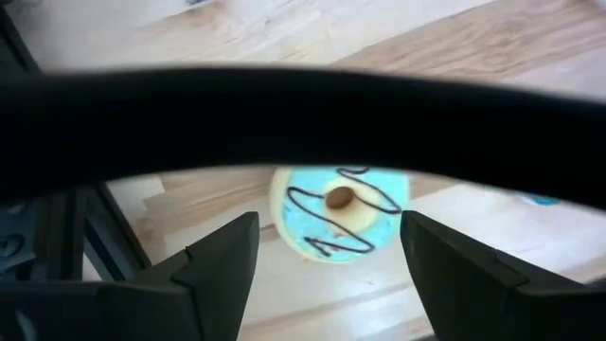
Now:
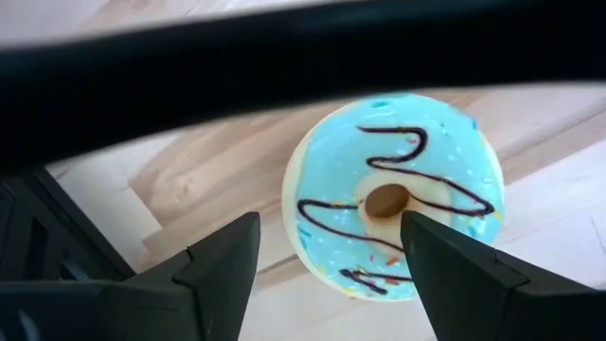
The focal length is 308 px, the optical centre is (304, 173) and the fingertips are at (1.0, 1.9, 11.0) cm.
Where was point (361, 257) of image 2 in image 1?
[319, 230]
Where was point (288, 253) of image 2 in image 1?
[269, 222]
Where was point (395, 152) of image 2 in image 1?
[354, 168]
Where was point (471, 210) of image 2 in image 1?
[388, 210]
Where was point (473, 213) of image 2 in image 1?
[389, 212]
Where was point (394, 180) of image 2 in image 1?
[349, 184]
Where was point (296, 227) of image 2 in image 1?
[282, 204]
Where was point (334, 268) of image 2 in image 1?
[301, 235]
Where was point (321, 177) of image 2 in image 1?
[305, 174]
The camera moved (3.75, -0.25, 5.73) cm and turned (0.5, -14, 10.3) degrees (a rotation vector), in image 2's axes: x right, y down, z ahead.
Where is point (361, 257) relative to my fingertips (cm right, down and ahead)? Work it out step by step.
In image 1: (319, 230)
Lens distortion: small
Without the rotation = (319, 230) rotated by (-0.5, 14, -10.3) degrees = (408, 225)
Disparity in x = 408 - 361 = 47 px
Pixels from centre = 408 - 304 = 104 px
Depth = (focal length * move right - pixels from centre * move ahead) / disparity = (308 * 3.75 - 104 * 5.73) / 47 = (1155 - 595.92) / 47 = 559.08 / 47 = 11.9 cm
Right of the camera = (x - centre x) * depth / focal length = (361 - 304) * 11.9 / 308 = 2.2 cm
Down from the camera = (y - centre y) * depth / focal length = (257 - 173) * 11.9 / 308 = 3.2 cm
Offset = (right, down, depth) - fingertips = (2.2, 3.2, 11.9) - (1.0, 1.9, 11.0) = (1.2, 1.3, 0.9) cm
Between the fingers? maybe
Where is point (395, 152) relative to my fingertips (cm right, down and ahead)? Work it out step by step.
In image 1: (354, 168)
Lens distortion: small
Without the rotation = (354, 168) rotated by (-0.5, 14, -10.3) degrees = (434, 154)
Disparity in x = 434 - 395 = 39 px
Pixels from centre = 434 - 304 = 130 px
Depth = (focal length * move right - pixels from centre * move ahead) / disparity = (308 * 3.75 - 130 * 5.73) / 39 = (1155 - 744.9) / 39 = 410.1 / 39 = 10.5 cm
Right of the camera = (x - centre x) * depth / focal length = (395 - 304) * 10.5 / 308 = 3.1 cm
Down from the camera = (y - centre y) * depth / focal length = (152 - 173) * 10.5 / 308 = -0.7 cm
Offset = (right, down, depth) - fingertips = (3.1, -0.7, 10.5) - (1.0, 1.9, 11.0) = (2.1, -2.6, -0.5) cm
Between the fingers? no
